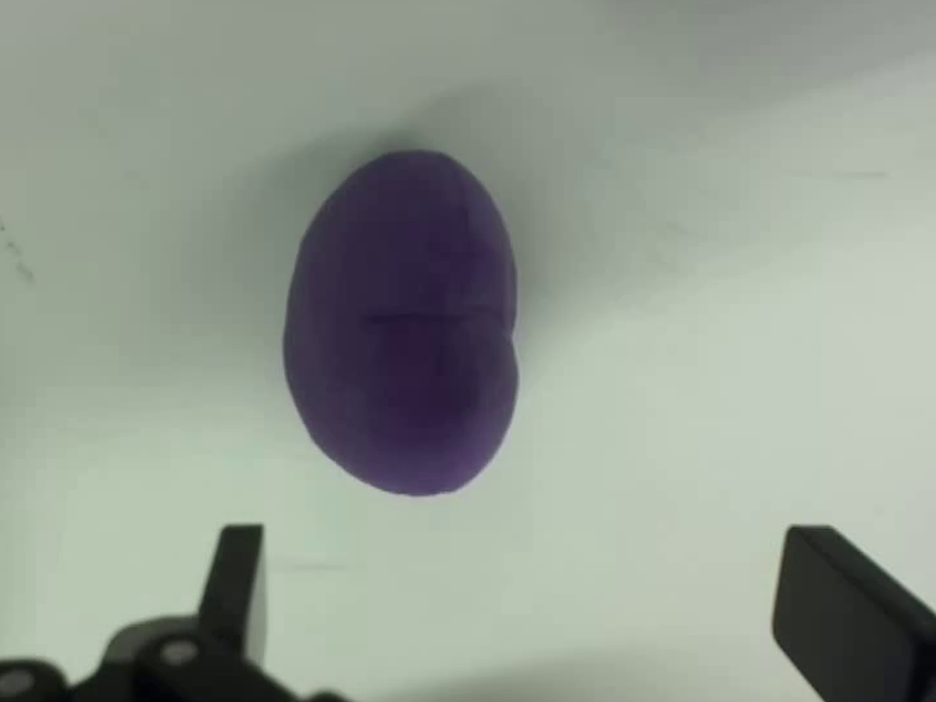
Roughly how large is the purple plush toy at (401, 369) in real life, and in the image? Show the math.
Physical span ≈ 8.5 cm
Edges: (401, 153), (401, 493)
Span in the image = 493 - 153 = 340 px
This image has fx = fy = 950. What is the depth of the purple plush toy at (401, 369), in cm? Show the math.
Distance from the camera = focal length * physical span / span in the image = 950 * 8.5 / 340 = 23.8 cm
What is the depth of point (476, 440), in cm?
22.4
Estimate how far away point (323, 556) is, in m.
0.313
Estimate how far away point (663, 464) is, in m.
0.288
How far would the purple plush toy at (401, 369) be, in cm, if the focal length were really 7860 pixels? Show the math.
Distance from the camera = focal length * physical span / span in the image = 7860 * 8.5 / 340 = 196.5 cm
